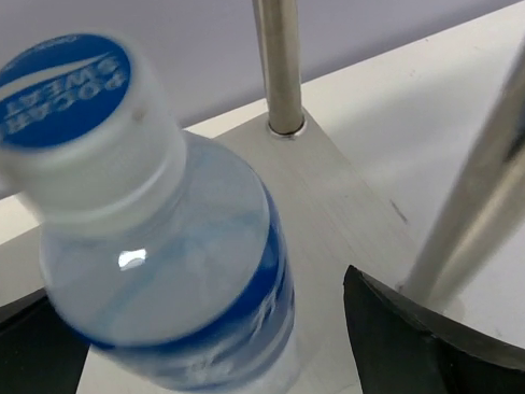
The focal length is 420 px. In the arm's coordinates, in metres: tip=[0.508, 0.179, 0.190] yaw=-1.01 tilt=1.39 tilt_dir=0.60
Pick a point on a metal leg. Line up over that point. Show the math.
Metal leg: at (275, 24)
Going straight down, the gripper lands at: (279, 370)
Gap right in the picture ≈ 0.024 m
Gap up in the picture ≈ 0.153 m
Picture right, in the arm's axes = (cos(yaw), sin(yaw)) = (cos(-1.01), sin(-1.01)) = (0.532, -0.847)
Picture up, in the arm's axes = (-sin(yaw), cos(yaw)) = (0.847, 0.532)
Move = gap right * picture right + gap up * picture up = 0.024 * (0.532, -0.847) + 0.153 * (0.847, 0.532) = (0.142, 0.061) m
Target = tip + move = (0.508, 0.179) + (0.142, 0.061) = (0.650, 0.240) m
Distance to move = sqrt(0.142^2 + 0.061^2) = 0.155 m
Lined up to begin with (within 0.02 m)? 0.155 >= 0.02, so no
